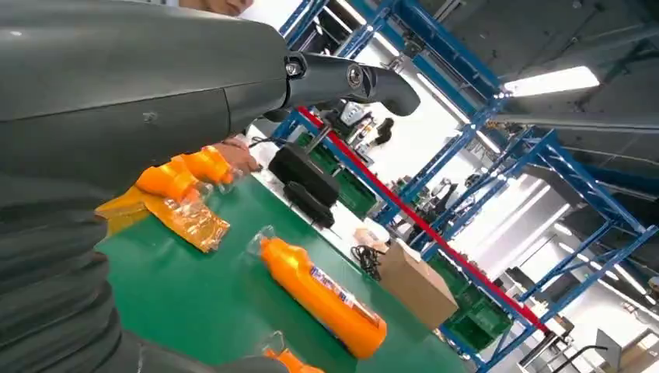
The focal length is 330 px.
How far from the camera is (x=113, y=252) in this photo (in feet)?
1.364

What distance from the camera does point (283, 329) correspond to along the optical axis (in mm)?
523
